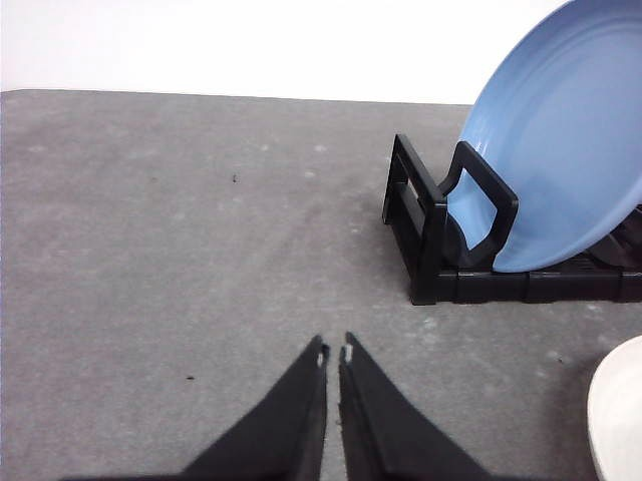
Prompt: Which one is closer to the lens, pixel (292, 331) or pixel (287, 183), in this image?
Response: pixel (292, 331)

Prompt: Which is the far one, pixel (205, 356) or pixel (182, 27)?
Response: pixel (182, 27)

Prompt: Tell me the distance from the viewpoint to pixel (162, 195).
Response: 42.0 cm

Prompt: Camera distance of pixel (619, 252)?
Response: 33.9 cm

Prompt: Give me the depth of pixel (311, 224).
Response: 39.4 cm

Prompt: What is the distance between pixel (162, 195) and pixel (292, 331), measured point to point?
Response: 21.2 cm

